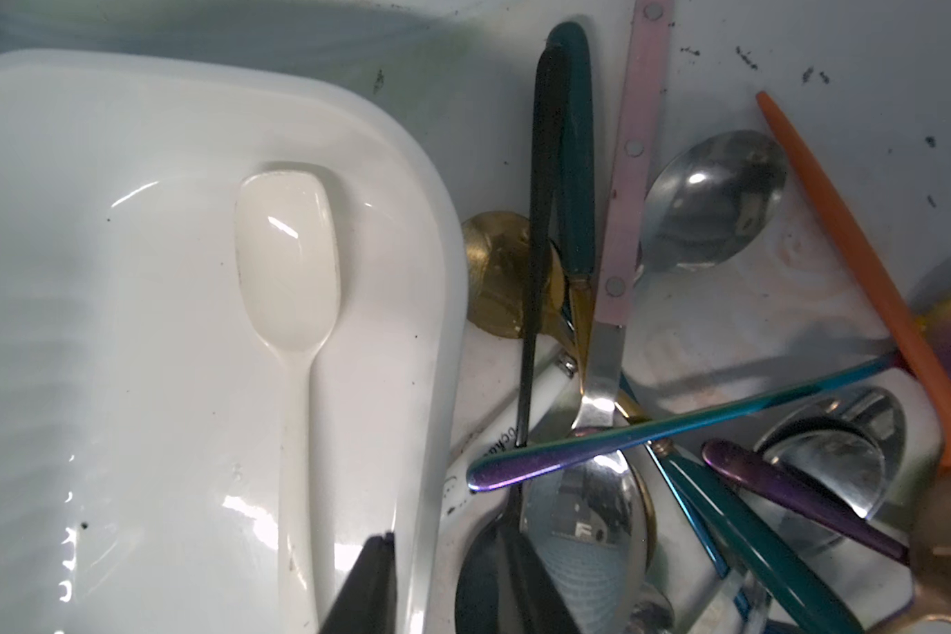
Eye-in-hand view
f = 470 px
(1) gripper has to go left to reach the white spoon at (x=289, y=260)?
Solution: yes
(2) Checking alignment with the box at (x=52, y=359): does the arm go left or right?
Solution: left
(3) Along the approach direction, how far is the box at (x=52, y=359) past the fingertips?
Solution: 8.6 cm
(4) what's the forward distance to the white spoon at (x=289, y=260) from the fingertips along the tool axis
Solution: 9.7 cm
